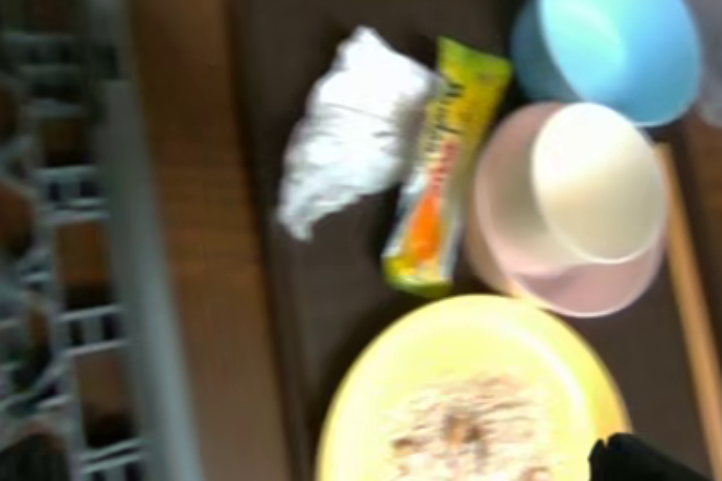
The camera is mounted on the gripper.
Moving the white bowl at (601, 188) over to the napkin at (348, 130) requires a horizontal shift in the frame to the left.
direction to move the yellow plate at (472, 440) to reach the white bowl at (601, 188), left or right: right
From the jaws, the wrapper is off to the right as seen in the photo.
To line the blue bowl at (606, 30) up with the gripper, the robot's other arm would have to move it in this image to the left.
